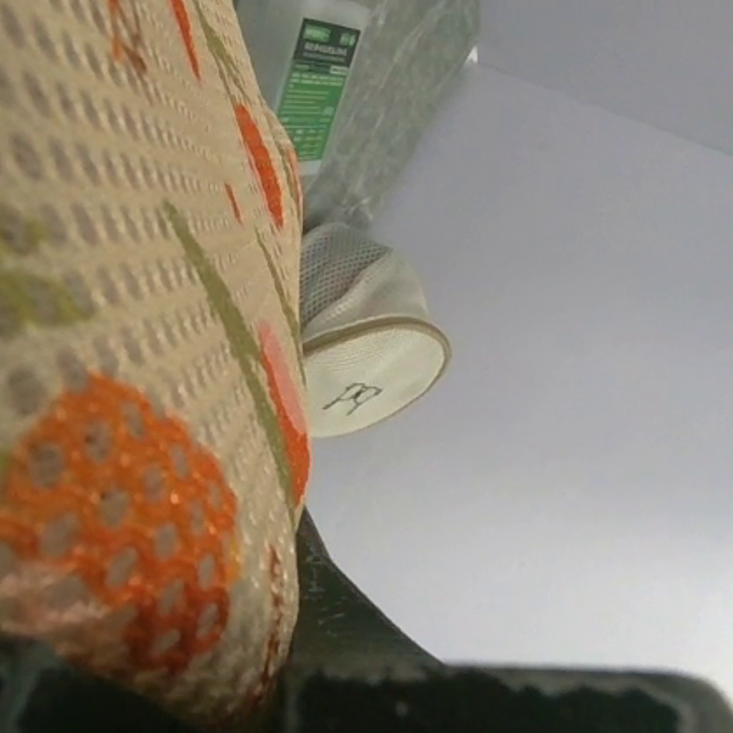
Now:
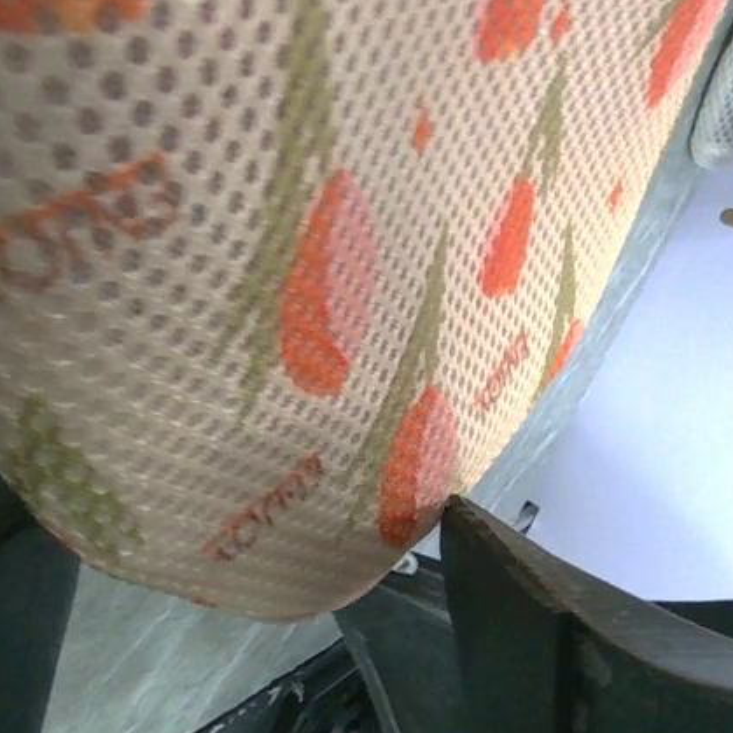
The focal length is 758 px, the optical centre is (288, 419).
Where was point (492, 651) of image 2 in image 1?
on the gripper
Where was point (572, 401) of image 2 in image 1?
hidden
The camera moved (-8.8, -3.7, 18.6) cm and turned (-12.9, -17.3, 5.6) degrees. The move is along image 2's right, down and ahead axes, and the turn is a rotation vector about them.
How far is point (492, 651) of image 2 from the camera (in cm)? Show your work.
In image 1: it moves with the camera, so can't triangulate
Depth by eye ~ 10.9 cm
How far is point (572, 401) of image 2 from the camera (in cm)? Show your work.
In image 1: hidden, so can't triangulate
Depth by eye ~ 55.3 cm
